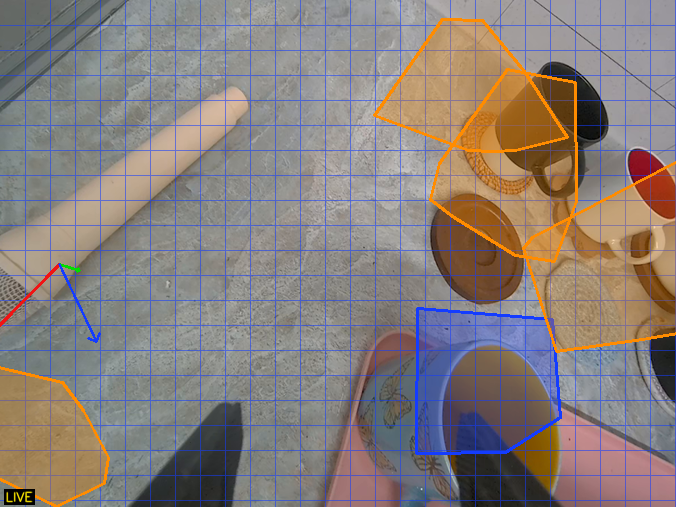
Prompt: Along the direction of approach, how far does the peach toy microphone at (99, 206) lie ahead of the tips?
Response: That'd be 17.1 cm.

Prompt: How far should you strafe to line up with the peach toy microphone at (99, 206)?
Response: Best guess: 16.6 cm to the left.

